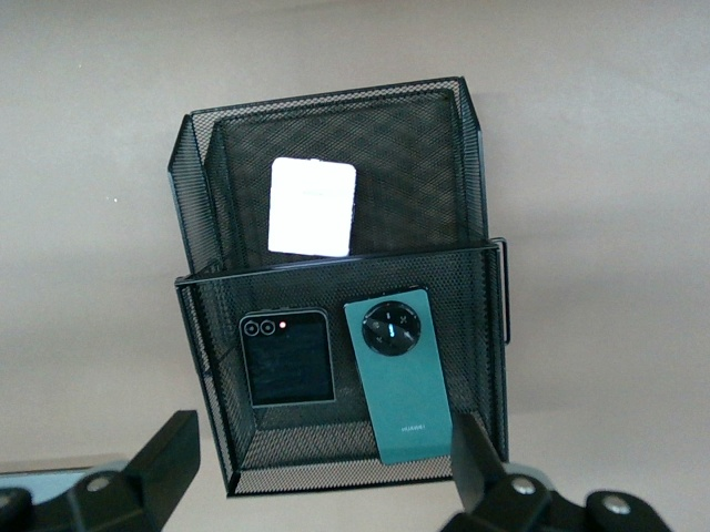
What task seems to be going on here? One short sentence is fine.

A gripper seems to be putting items into a mesh holder or taking them out.

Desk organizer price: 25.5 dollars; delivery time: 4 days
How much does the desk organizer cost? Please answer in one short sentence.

The desk organizer costs 25.5 dollars.

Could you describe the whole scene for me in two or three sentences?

A black wire mesh holder with two sections sits on a plain, pale surface. The front section holds a dark phone and a teal one, while a bright white rectangular item with rounded corners is in the back section. Dark gripper parts reach in from the bottom corners of the view.

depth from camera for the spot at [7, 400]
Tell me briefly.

About 53.1 cm from the camera.

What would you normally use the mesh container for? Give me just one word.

Storage

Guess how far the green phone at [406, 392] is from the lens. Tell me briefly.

About 36.2 cm from the camera.

